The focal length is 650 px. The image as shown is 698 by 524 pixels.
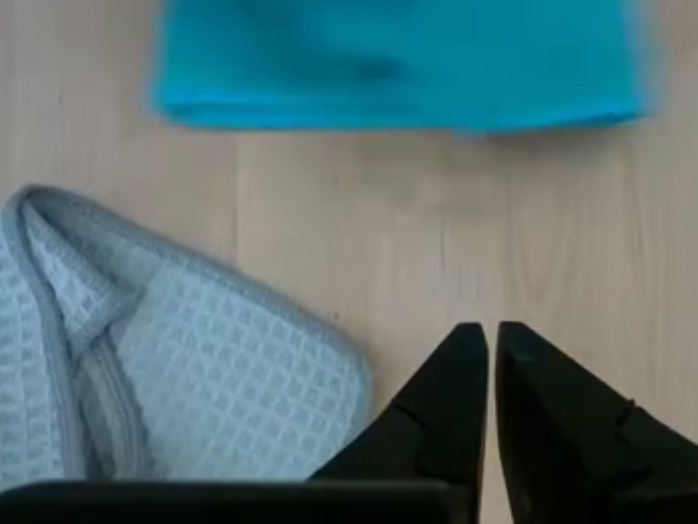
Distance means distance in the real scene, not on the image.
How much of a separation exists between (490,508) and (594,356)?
0.06 m

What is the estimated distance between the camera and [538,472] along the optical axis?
7.4 cm

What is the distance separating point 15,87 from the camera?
0.27 meters

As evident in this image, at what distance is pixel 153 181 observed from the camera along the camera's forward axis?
0.25 metres

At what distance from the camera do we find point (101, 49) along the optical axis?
0.872 ft

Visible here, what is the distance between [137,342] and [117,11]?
0.13m

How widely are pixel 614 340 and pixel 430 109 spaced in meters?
0.10

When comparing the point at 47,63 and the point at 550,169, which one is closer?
the point at 550,169

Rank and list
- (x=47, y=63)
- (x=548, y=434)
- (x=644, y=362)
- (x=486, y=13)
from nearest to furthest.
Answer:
(x=548, y=434) < (x=644, y=362) < (x=486, y=13) < (x=47, y=63)

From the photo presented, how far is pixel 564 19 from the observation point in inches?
8.40

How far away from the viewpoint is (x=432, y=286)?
0.22 metres

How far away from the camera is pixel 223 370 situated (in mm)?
231

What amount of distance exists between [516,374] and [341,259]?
0.15 meters

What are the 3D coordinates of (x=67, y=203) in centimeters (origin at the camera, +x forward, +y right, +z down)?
(25.2, -10.3, -2.2)

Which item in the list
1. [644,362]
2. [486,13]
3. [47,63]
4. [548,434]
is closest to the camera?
[548,434]

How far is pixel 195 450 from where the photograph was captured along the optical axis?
230 millimetres

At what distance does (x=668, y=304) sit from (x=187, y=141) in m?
0.18

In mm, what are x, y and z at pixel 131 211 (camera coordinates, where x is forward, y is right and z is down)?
(251, -79, -19)

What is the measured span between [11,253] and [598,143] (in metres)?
0.20

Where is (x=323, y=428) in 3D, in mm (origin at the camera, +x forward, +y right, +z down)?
(220, -8, 56)

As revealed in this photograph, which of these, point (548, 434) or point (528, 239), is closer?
point (548, 434)

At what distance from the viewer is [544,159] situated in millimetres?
218

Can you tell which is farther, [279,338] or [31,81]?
[31,81]
